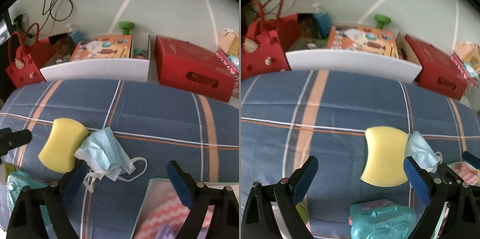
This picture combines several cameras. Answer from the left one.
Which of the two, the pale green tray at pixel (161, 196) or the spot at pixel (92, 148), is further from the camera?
the spot at pixel (92, 148)
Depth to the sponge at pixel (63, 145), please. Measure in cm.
17.2 centimeters
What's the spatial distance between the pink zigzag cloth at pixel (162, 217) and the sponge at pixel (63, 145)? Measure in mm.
191 millimeters
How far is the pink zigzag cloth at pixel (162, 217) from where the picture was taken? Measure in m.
0.103 meters
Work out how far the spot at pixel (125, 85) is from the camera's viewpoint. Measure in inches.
11.0 inches
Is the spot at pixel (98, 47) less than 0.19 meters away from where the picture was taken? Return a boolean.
false
